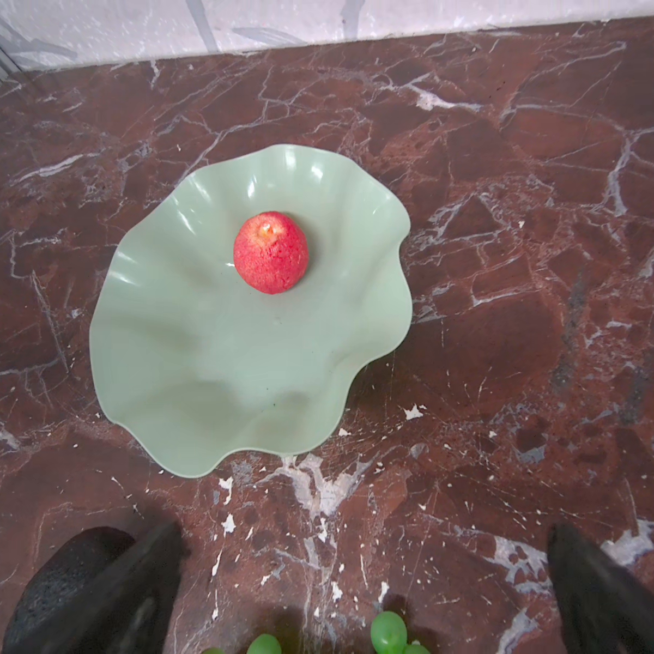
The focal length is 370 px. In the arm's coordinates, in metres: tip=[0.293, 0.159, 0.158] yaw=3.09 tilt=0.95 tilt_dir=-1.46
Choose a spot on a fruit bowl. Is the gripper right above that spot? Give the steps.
Fruit bowl: at (225, 369)
Going straight down, the gripper lands at: (410, 531)
Offset right in the image ≈ -0.138 m
Offset up in the image ≈ 0.107 m
Image right, in the arm's axes = (cos(yaw), sin(yaw)) = (cos(3.09), sin(3.09)) = (-0.999, 0.052)
Image up, in the arm's axes = (-sin(yaw), cos(yaw)) = (-0.052, -0.999)
Move = offset right * image right + offset up * image up = -0.138 * (-0.999, 0.052) + 0.107 * (-0.052, -0.999) = (0.132, -0.114) m
Target = tip + move = (0.293, 0.159) + (0.132, -0.114) = (0.425, 0.045) m
Length of the move = sqrt(0.132^2 + (-0.114)^2) = 0.174 m
Lined up (within 0.02 m)? 0.174 >= 0.02, so no
